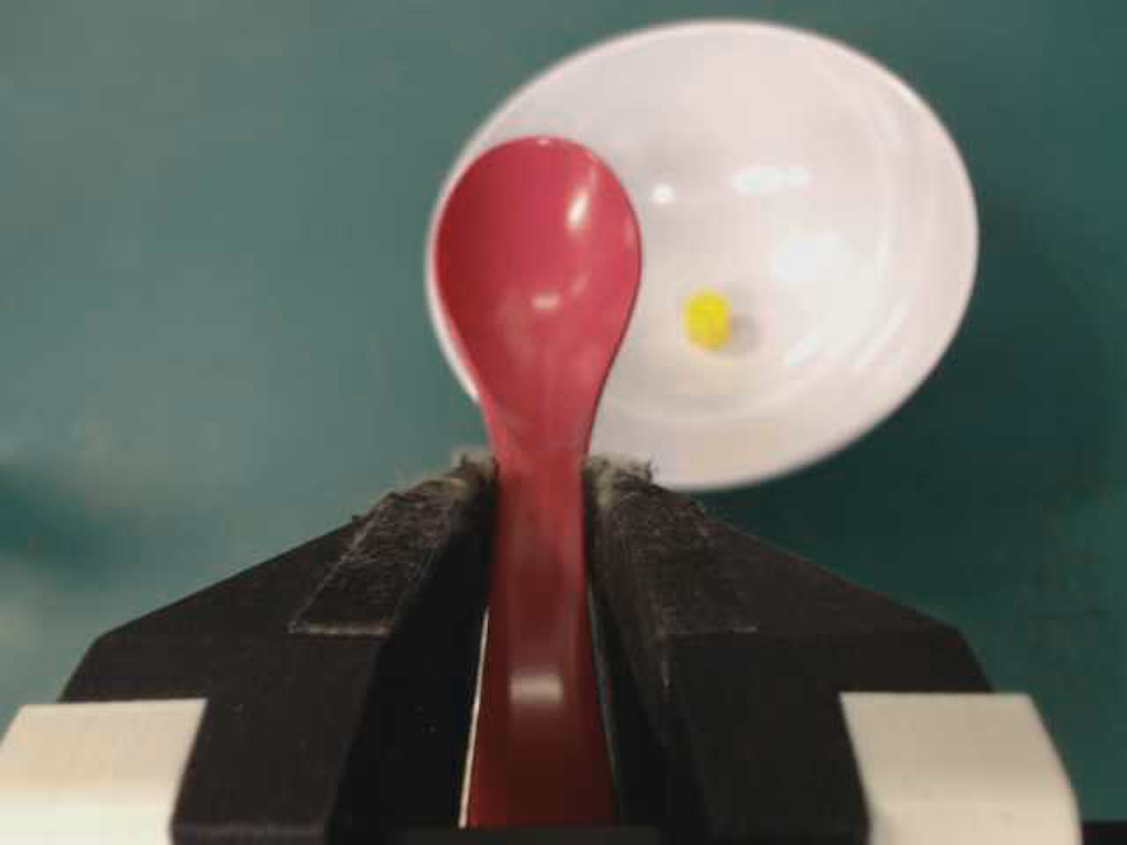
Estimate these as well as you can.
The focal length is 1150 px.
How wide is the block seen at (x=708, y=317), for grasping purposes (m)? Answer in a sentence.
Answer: To grasp the block seen at (x=708, y=317), the gripper must open about 0.015 meters.
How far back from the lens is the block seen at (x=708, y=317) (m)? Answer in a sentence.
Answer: In camera coordinates, the block seen at (x=708, y=317) has a depth of 0.351 meters.
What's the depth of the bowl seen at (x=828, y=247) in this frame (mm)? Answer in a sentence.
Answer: The range from the camera to the bowl seen at (x=828, y=247) is 362 millimeters.
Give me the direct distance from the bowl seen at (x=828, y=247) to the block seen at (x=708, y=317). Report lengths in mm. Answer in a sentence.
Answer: Going straight from the bowl seen at (x=828, y=247) to the block seen at (x=708, y=317) covers 47 millimeters.
